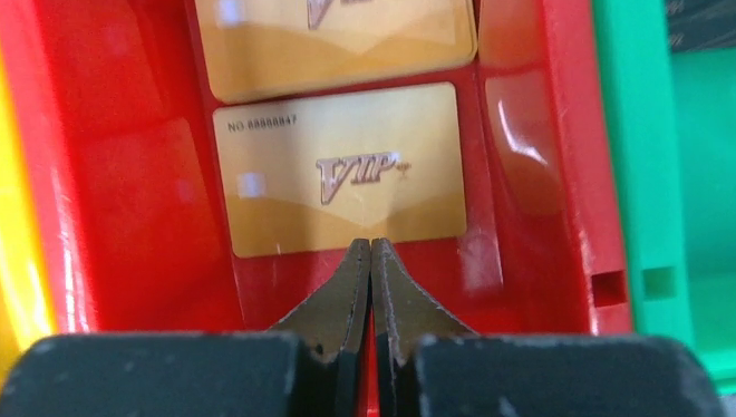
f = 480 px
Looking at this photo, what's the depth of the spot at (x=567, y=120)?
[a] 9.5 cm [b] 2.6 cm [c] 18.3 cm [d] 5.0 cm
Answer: [a]
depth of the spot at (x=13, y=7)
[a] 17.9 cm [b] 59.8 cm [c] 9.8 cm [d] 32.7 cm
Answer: [c]
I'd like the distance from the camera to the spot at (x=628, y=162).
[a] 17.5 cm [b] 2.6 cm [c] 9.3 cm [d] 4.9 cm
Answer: [c]
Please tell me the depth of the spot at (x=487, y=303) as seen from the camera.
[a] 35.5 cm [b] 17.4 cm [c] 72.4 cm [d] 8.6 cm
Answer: [b]
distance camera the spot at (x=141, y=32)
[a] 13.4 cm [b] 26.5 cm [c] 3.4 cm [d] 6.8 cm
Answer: [a]
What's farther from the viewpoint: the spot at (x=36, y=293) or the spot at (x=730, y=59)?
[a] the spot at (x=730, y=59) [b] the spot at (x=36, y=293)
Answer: [a]
